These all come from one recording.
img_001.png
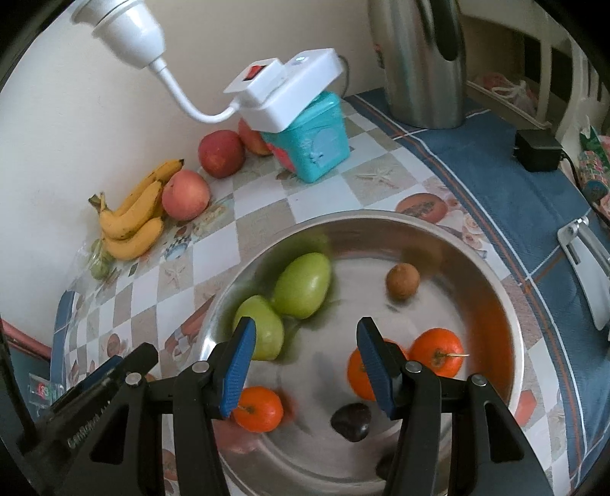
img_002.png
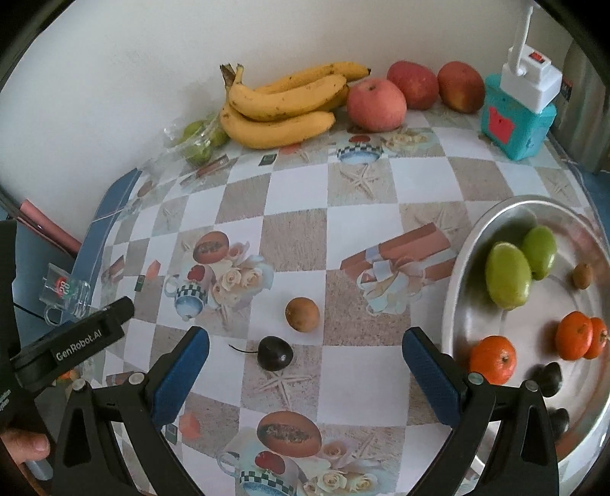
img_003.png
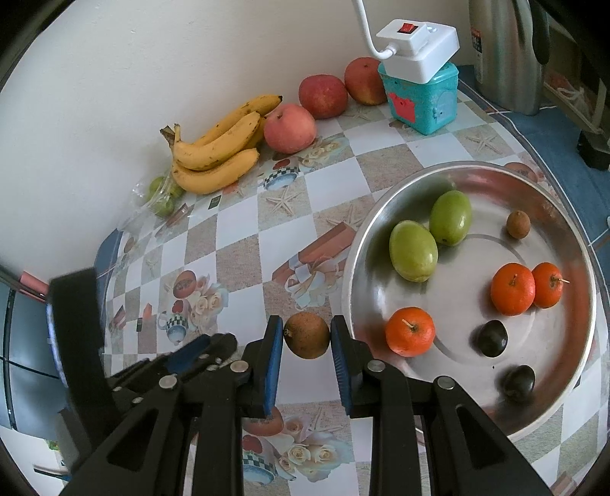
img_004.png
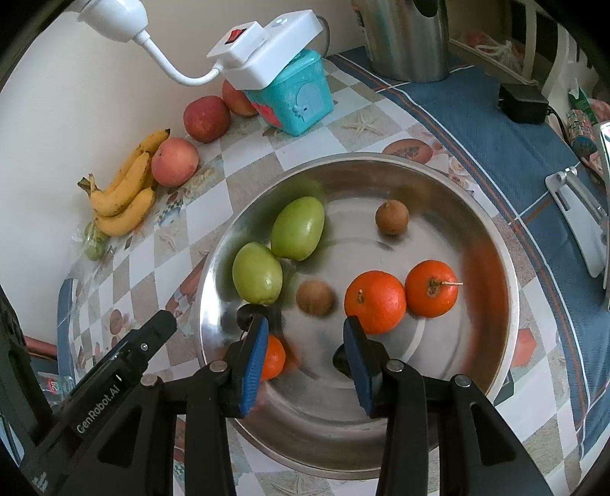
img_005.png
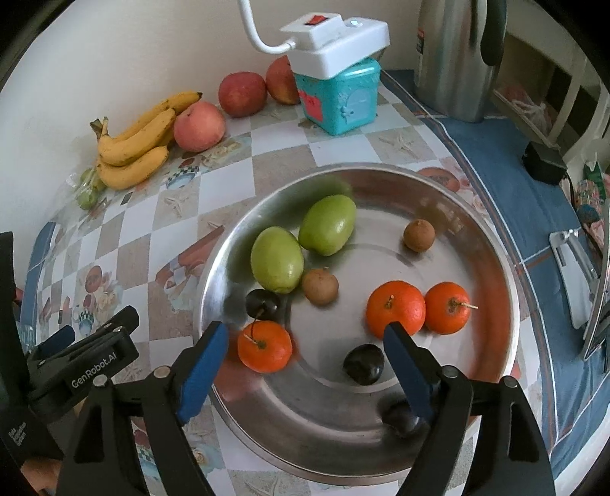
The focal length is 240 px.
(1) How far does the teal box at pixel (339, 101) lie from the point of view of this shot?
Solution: 0.194 m
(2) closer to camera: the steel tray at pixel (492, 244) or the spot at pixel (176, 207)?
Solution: The steel tray at pixel (492, 244)
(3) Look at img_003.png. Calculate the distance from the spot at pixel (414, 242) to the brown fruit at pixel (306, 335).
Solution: 0.105 m
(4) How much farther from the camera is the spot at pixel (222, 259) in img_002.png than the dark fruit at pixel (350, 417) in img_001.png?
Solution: 0.113 m
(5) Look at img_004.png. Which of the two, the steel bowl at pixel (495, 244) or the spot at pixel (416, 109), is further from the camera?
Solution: The spot at pixel (416, 109)
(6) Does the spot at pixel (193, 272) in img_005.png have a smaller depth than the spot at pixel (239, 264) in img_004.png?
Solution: No
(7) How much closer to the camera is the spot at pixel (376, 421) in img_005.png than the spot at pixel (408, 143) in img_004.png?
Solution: 0.058 m
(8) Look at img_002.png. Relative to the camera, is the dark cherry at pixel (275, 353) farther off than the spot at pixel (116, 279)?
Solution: No
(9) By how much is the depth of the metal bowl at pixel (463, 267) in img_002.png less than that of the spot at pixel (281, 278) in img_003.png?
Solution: 0.105 m
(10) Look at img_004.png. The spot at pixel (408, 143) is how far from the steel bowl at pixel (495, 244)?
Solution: 0.132 m
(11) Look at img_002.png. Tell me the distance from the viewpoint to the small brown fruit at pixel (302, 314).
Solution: 0.162 m
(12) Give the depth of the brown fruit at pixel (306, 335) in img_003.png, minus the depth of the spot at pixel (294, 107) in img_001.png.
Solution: -0.055 m
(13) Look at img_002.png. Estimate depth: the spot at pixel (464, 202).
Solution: 0.174 m
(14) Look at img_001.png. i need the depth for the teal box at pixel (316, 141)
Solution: 0.213 m
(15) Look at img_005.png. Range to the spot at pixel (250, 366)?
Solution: 0.142 m
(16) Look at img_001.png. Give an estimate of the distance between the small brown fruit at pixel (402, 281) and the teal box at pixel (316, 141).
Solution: 0.158 m
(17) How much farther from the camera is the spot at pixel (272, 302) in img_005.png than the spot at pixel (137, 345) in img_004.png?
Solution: 0.052 m
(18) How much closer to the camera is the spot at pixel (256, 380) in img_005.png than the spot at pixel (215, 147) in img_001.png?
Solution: 0.135 m
